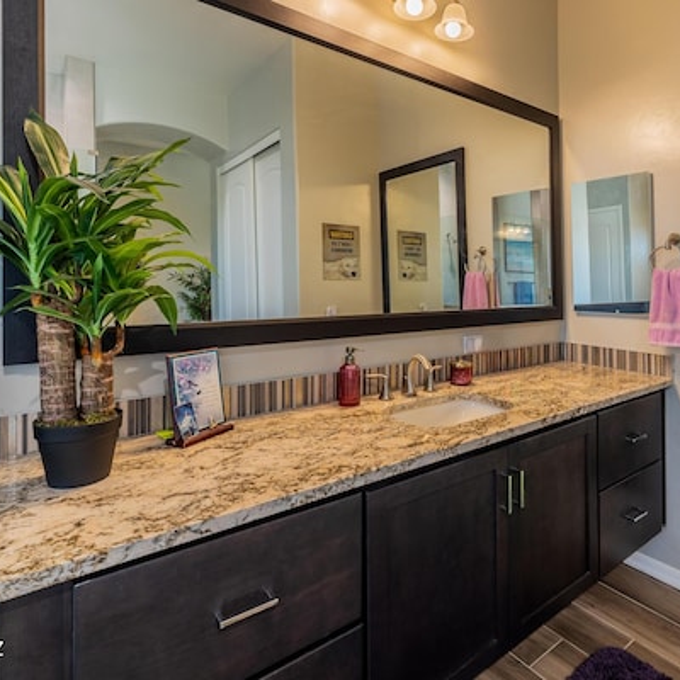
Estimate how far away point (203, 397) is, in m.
1.301
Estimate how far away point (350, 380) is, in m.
1.678
